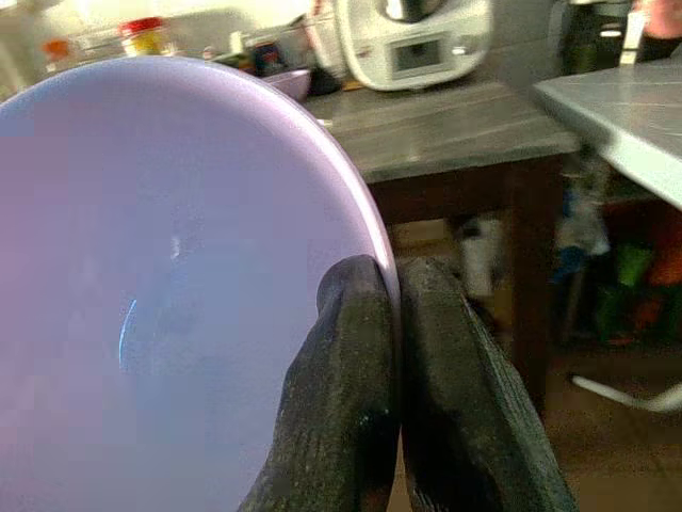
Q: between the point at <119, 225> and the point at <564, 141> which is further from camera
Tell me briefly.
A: The point at <564, 141> is the farther one.
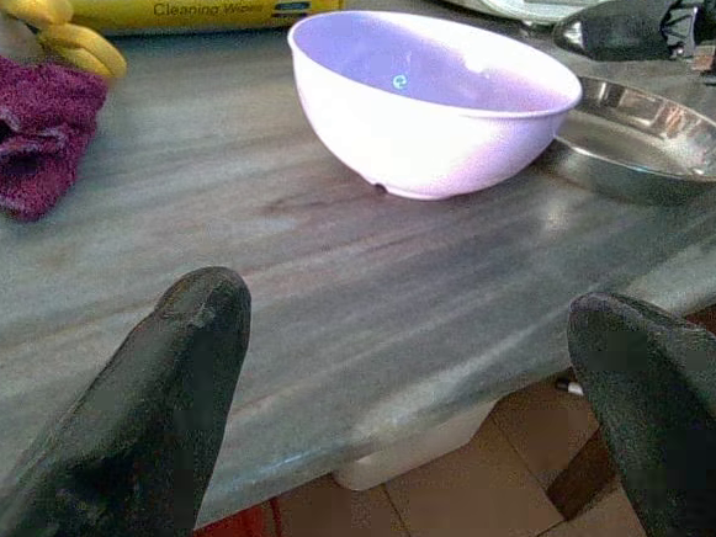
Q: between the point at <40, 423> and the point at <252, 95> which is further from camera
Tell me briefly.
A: The point at <252, 95> is the farther one.
